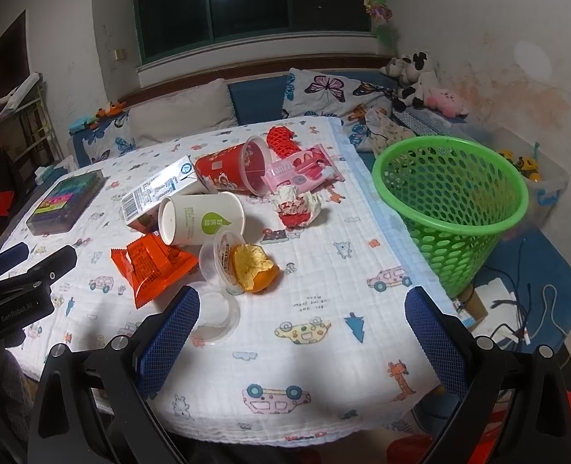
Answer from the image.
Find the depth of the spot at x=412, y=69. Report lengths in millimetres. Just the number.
1043
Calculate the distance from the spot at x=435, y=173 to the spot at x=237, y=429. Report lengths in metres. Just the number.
0.542
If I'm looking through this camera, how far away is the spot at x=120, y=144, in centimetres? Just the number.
120.8
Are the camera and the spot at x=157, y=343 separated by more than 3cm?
yes
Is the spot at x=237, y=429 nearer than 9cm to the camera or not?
no
